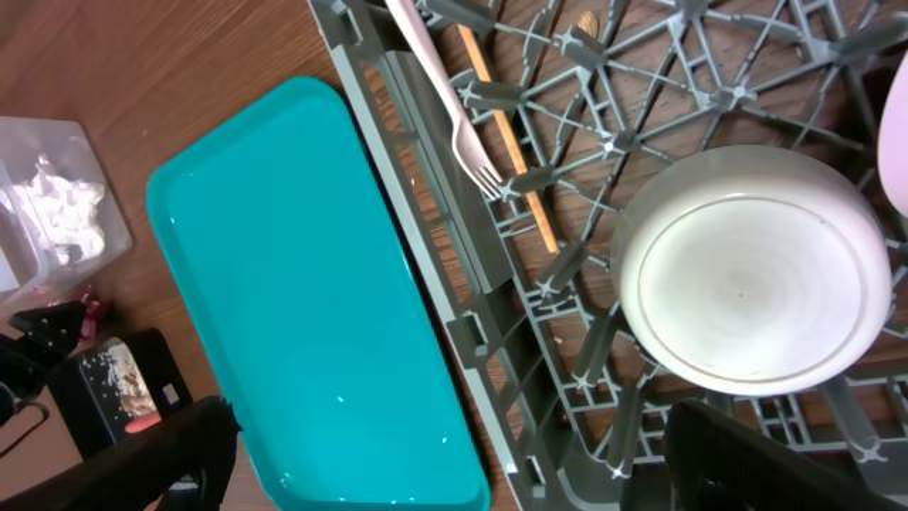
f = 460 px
Operator: The small white bowl at <752, 274>, left of the hand or right of it?
Robot: right
Operator: Q: lateral offset of the thin wooden chopstick from the end effector's fingertips. [centimetres] Roughly is fine. Leave out the unit. Count right as positive.
Robot: +1
Operator: how much left or right till im lined up with the fork
[centimetres] Roughly is fine. Leave out the unit. Use signs: + is right.
Robot: +1
